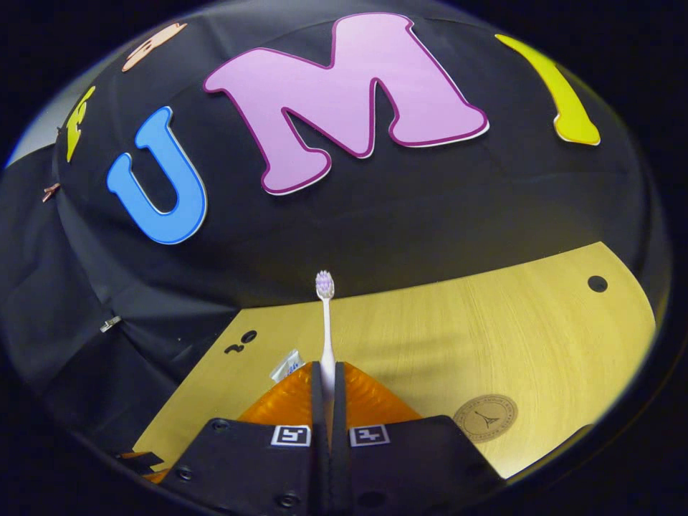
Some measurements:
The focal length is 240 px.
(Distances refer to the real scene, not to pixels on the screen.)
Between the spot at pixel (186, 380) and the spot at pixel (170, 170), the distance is 61.3 cm.
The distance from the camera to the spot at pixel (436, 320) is 40.3 cm.
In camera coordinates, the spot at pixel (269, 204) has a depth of 37.6 cm.
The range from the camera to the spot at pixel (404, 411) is 7.5 cm.
